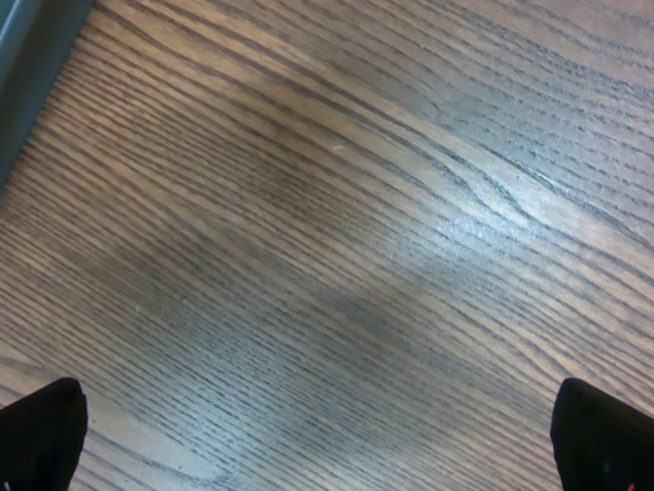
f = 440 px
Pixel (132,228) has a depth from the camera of 17.4 cm.
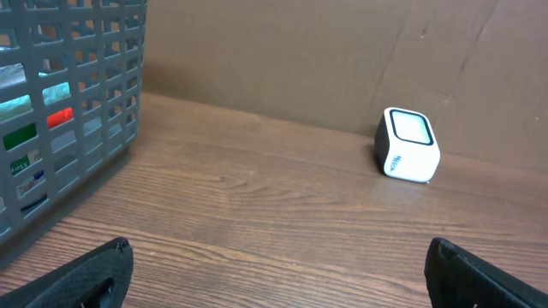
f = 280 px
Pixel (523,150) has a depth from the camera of 61.0 cm.
